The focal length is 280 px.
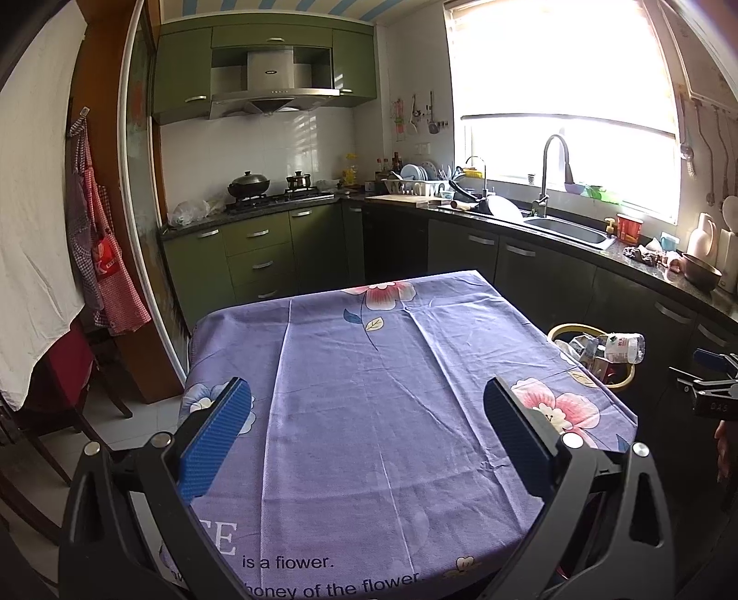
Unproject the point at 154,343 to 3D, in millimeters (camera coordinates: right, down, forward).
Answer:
(-1025, 199, 1081)

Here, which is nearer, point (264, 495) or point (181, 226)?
point (264, 495)

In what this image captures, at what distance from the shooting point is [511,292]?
1.006 m

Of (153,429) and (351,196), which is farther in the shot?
(351,196)

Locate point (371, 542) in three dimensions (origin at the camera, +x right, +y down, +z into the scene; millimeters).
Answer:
(4, 218, 190)

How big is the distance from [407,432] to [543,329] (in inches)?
33.84

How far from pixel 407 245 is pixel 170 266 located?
1461 mm

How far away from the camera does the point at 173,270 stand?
150.7 cm

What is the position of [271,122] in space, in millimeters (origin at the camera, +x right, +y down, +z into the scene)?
(-778, -1481, 1901)

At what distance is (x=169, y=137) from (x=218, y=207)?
2.507 ft

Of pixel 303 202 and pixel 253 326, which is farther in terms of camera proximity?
pixel 303 202

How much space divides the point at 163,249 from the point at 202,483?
1969mm

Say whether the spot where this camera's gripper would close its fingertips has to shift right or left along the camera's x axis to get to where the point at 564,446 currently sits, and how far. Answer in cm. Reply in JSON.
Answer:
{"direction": "right", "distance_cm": 5.8}

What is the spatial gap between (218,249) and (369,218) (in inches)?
38.92

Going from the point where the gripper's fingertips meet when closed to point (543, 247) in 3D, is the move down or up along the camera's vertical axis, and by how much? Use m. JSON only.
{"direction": "up", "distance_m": 0.223}

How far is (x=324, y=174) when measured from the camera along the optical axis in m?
2.310

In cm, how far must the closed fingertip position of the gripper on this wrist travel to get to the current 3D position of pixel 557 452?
9.0

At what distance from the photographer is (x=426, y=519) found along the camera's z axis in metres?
0.208

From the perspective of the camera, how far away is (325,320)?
0.555 m

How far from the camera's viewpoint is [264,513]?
21.4 cm

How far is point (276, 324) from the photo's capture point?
541 mm

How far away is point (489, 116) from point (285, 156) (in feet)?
5.281

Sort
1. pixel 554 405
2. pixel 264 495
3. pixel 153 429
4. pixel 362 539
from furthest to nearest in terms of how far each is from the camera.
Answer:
pixel 153 429 > pixel 554 405 > pixel 264 495 > pixel 362 539

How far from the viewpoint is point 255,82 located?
1.468m

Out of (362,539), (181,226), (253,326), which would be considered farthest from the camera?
(181,226)

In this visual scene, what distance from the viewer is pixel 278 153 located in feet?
6.696

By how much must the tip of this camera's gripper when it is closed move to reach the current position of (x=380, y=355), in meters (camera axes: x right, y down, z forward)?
(0.023, 0.049, 0.317)
